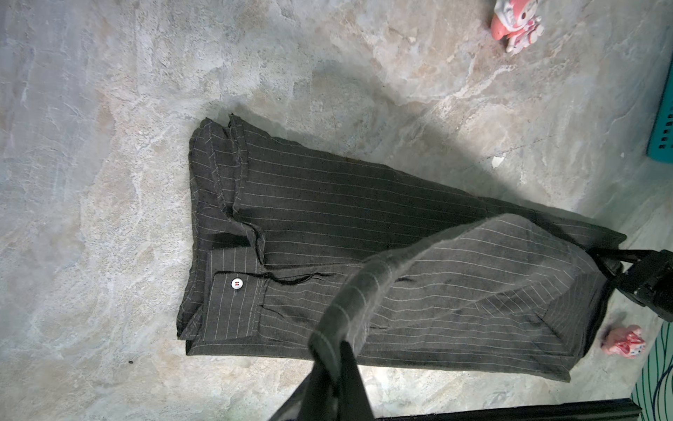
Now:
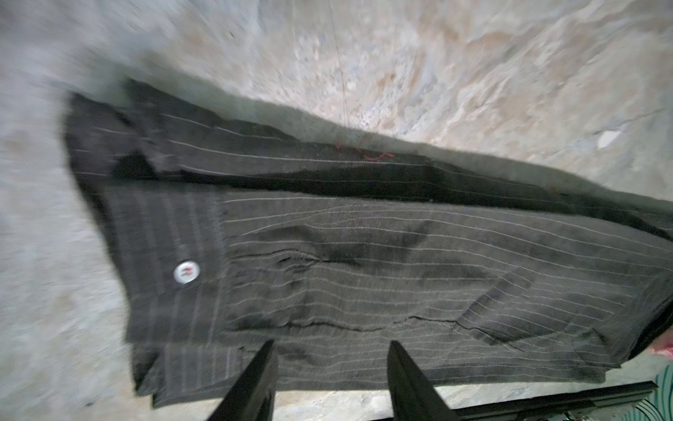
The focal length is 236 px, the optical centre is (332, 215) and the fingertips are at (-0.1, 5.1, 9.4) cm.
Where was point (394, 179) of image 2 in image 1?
[366, 175]
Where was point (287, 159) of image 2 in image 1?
[306, 156]
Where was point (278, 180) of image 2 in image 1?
[299, 169]
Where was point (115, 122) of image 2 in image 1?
[220, 132]
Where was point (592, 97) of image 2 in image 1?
[478, 136]
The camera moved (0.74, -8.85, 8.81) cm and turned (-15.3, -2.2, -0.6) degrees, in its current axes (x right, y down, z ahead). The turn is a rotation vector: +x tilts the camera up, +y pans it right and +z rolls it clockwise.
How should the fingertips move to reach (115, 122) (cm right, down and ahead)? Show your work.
Same point in image 1: (220, 132)
Lens distortion: small
Corrected for the turn = (220, 132) rotated by (15.3, 2.2, 0.6) degrees = (217, 53)
Shift in x = 217 − 115 = 102 px
Pixels from centre = 217 − 332 = -115 px
Depth = (focal length × move right − pixels from centre × move ahead) / shift = (236 × 0.74 − (-115) × 8.81) / 102 = (174.64 − (-1013.15)) / 102 = 1187.79 / 102 = 11.6 cm
Right of the camera ≈ -10.7 cm
Down from the camera ≈ -4.3 cm
From the fingertips = (right, down, depth) − fingertips = (-10.7, -4.3, 11.6) − (-0.1, 5.1, 9.4) = (-10.6, -9.4, 2.2) cm
Between the fingers? no
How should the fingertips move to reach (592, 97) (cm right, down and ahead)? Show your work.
Same point in image 1: (478, 136)
Lens distortion: small
Corrected for the turn = (478, 136) rotated by (15.3, 2.2, 0.6) degrees = (514, 55)
Shift in x = 514 − 592 = -78 px
Pixels from centre = 514 − 332 = 182 px
Depth = (focal length × move right − pixels from centre × move ahead) / shift = (236 × 0.74 − 182 × 8.81) / (-78) = (174.64 − 1603.42) / (-78) = -1428.78 / (-78) = 18.3 cm
Right of the camera ≈ 20.2 cm
Down from the camera ≈ -8.5 cm
From the fingertips = (right, down, depth) − fingertips = (20.2, -8.5, 18.3) − (-0.1, 5.1, 9.4) = (20.3, -13.6, 8.9) cm
Between the fingers? no
